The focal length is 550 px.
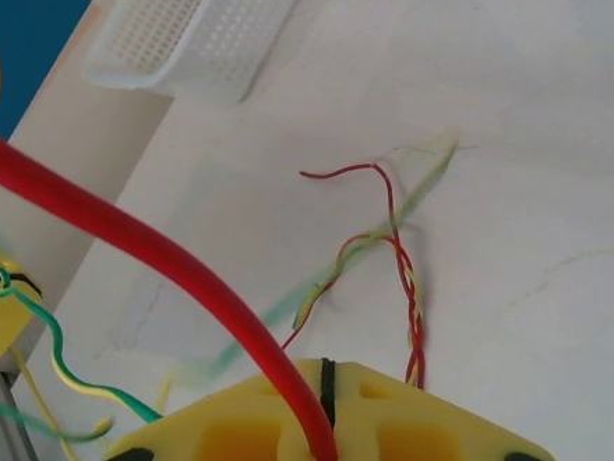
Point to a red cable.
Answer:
(130, 228)

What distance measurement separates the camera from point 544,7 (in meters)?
0.362

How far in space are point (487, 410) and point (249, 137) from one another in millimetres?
357

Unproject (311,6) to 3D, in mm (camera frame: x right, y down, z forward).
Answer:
(5, -240, 571)

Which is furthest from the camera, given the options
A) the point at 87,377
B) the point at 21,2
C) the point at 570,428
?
the point at 21,2

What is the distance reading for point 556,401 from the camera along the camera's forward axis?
10.59 inches

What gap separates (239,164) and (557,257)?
13.05 inches

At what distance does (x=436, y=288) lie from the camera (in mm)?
339

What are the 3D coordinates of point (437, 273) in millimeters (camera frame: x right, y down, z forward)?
(81, 26, 342)

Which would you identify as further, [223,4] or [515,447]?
[223,4]

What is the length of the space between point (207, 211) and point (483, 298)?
0.314 metres

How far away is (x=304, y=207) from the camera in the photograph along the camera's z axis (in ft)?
1.480

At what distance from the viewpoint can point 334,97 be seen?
48.2cm

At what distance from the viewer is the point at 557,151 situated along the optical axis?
317 mm

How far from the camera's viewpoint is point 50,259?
75.2 cm

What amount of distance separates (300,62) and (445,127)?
0.703 ft

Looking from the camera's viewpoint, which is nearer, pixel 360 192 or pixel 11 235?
pixel 360 192

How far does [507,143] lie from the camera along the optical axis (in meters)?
0.342
